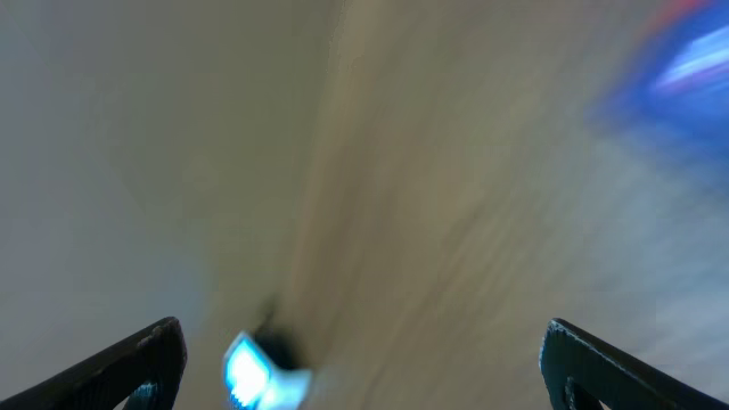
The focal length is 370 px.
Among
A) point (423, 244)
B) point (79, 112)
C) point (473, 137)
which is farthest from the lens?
point (79, 112)

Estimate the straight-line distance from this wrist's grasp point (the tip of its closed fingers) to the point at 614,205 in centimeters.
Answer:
15.5

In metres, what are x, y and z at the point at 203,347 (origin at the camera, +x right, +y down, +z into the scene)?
(-0.290, 0.265, 0.675)

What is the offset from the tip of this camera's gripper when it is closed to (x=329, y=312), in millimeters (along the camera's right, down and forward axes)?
(-40, 105, 378)

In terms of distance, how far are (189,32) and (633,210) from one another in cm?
37.8

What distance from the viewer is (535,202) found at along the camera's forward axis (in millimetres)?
217

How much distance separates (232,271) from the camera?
0.581 m

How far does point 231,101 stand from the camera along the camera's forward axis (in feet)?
1.339

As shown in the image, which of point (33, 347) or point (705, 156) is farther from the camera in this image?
point (33, 347)

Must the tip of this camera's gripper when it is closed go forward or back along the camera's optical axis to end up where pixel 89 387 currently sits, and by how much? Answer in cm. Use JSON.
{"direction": "back", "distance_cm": 3.0}

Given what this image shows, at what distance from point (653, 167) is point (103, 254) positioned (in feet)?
1.795

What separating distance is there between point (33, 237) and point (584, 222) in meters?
0.525

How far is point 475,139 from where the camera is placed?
0.823 feet

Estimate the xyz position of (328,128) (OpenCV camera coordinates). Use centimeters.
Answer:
(-3.8, -8.8, 43.0)

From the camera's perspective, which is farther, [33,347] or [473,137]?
[33,347]

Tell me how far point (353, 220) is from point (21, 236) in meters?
0.363

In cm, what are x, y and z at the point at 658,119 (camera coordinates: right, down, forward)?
(13.2, -3.7, 16.2)

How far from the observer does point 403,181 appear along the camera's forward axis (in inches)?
12.63

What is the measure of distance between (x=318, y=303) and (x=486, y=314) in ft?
0.961

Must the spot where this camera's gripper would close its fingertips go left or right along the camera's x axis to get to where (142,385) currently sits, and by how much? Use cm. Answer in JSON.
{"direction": "left", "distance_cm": 4.7}

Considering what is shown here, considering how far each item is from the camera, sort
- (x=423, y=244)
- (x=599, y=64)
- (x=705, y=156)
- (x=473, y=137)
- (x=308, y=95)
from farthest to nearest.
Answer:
(x=308, y=95)
(x=423, y=244)
(x=473, y=137)
(x=599, y=64)
(x=705, y=156)

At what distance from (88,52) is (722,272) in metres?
0.454

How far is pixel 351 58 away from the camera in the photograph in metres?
0.375

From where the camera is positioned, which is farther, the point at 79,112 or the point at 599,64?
the point at 79,112

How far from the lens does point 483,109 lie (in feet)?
0.798

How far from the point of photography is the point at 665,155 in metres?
0.161

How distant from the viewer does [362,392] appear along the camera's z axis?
1.367ft
